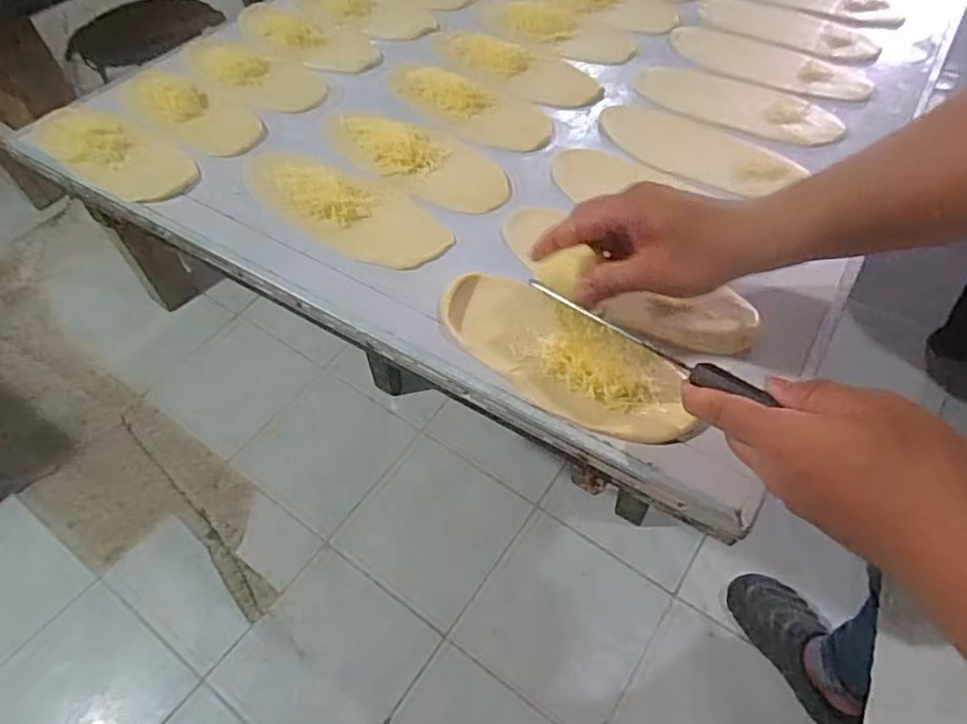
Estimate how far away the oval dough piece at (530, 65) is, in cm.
70.6
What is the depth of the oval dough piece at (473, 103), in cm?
66.0
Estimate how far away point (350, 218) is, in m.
0.556
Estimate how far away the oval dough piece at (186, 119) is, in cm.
65.6
